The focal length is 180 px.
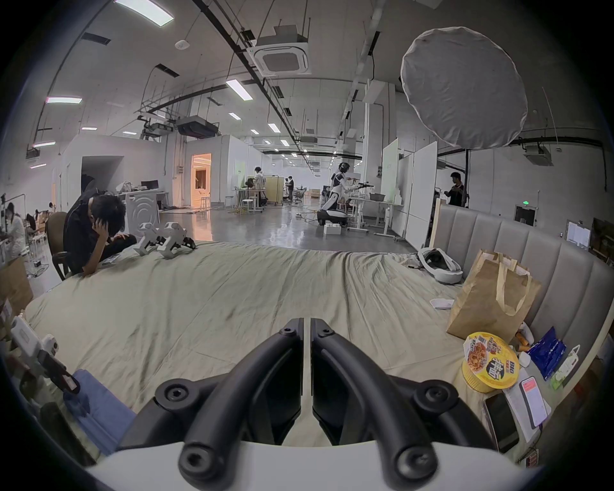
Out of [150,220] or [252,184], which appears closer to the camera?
[150,220]

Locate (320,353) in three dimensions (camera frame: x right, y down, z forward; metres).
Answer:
(0.006, 0.050, 0.076)

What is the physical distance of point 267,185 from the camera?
21.650 feet

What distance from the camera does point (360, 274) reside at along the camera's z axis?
76.1 centimetres

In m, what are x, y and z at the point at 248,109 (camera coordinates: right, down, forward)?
(-2.242, -5.273, 5.519)

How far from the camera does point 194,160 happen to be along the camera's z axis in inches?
239.10

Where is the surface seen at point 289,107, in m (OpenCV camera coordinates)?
(-0.693, -5.482, 5.867)

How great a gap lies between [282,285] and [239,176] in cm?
726.7

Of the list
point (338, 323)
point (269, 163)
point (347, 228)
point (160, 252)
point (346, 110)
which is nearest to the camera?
point (338, 323)

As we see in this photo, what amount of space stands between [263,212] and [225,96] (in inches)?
181.09

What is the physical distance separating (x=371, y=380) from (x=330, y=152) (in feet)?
25.041

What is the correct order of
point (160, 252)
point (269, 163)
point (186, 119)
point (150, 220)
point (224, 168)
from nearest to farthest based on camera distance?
point (160, 252)
point (150, 220)
point (186, 119)
point (224, 168)
point (269, 163)

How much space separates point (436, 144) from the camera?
1.921 metres

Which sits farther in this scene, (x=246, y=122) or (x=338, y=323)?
(x=246, y=122)

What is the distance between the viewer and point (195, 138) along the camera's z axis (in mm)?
5834

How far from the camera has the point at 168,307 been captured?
420 mm

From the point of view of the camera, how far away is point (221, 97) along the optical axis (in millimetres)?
4602

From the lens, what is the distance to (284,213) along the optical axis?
5715 mm

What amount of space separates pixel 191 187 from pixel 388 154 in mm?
7072

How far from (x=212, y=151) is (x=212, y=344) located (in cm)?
774.7

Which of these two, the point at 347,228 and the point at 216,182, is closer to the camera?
the point at 347,228

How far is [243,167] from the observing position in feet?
22.366

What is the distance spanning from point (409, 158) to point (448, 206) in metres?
2.948
